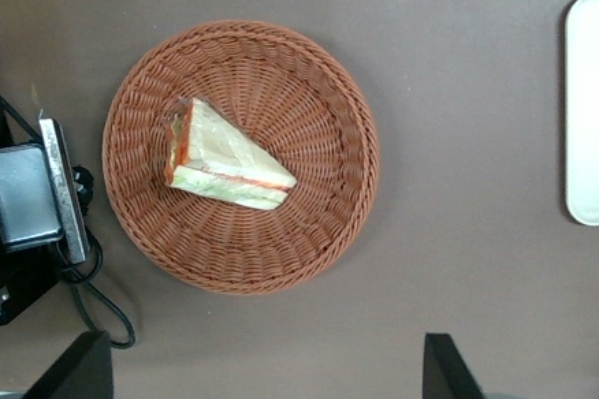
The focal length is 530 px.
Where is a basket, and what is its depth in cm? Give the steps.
Position in the image: (328, 231)
Edges: (179, 34), (302, 281)
Size in the image = √((302 - 179)² + (281 - 34)²) = 276 px
True size ≈ 29.0 cm
Depth = focal length × true size / size in the image = 530 × 29.0 / 276 = 55.7 cm
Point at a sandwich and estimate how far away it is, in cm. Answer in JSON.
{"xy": [224, 159], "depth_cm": 50.8}
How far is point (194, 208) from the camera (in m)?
0.609
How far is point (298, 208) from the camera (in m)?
0.609
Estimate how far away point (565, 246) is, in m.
0.630
